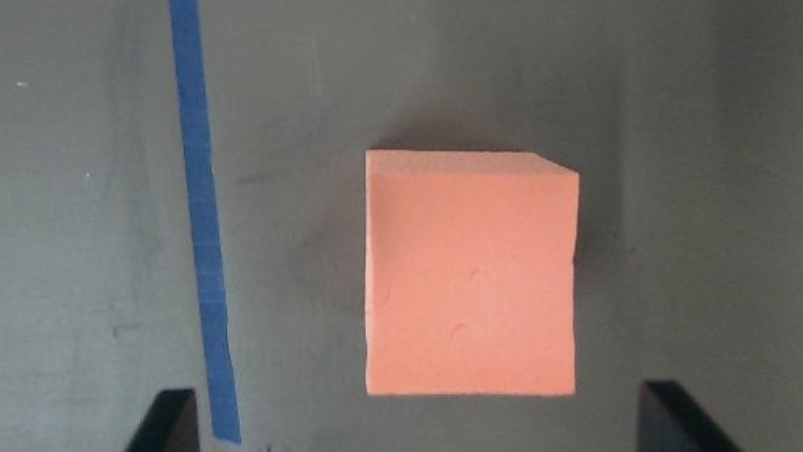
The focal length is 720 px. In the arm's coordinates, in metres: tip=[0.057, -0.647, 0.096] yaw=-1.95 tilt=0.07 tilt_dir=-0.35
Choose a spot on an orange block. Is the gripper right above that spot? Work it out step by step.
Orange block: pixel (469, 309)
Spot straight below the gripper: (404, 344)
Offset right in the image ≈ 0.018 m
Offset up in the image ≈ 0.011 m
Image right, in the arm's axes = (cos(yaw), sin(yaw)) = (cos(-1.95), sin(-1.95)) = (-0.370, -0.929)
Image up, in the arm's axes = (-sin(yaw), cos(yaw)) = (0.929, -0.370)
Move = offset right * image right + offset up * image up = 0.018 * (-0.370, -0.929) + 0.011 * (0.929, -0.370) = (0.004, -0.021) m
Target = tip + move = (0.057, -0.647) + (0.004, -0.021) = (0.061, -0.668) m
Distance to move = sqrt(0.004^2 + (-0.021)^2) = 0.021 m
Lined up (within 0.02 m)? 0.021 >= 0.02, so no
